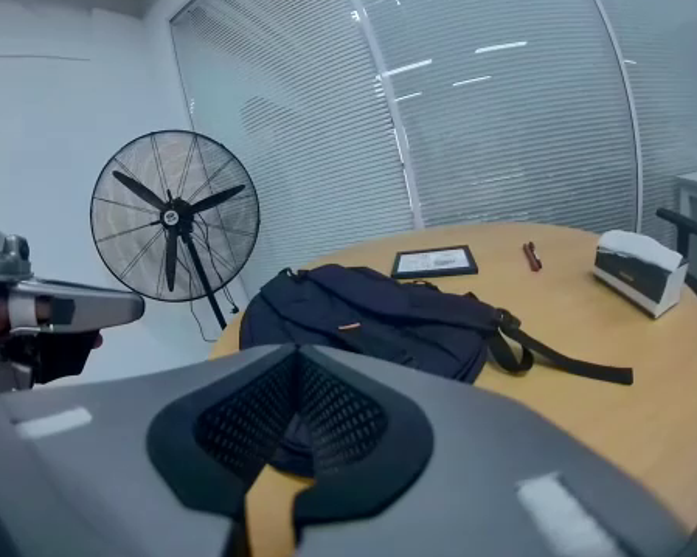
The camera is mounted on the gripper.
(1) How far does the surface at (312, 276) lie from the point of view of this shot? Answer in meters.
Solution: Approximately 0.561 meters.
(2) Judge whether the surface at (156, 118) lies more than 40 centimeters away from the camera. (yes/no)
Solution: Yes.
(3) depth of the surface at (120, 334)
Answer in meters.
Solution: Approximately 0.890 meters.
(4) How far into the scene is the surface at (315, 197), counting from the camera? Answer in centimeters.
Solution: Approximately 104.2 centimeters.
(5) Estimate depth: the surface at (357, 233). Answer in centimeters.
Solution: Approximately 107.7 centimeters.
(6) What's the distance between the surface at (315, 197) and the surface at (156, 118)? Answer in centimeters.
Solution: Approximately 116.7 centimeters.
